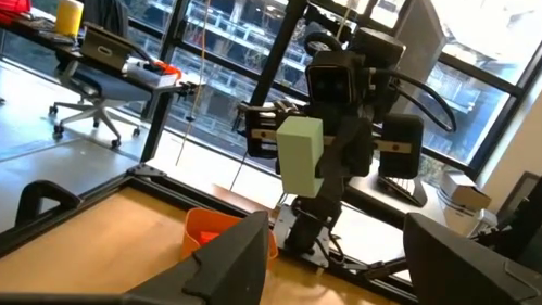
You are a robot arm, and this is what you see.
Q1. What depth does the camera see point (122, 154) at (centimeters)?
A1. 282.2 cm.

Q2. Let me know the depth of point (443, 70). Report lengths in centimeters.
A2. 325.6 cm.

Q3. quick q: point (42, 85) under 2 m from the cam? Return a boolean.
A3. False

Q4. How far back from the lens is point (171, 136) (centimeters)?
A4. 320.0 cm.

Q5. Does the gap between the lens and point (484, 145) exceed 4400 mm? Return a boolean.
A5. False

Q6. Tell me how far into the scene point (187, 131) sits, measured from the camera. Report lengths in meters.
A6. 3.252 m.

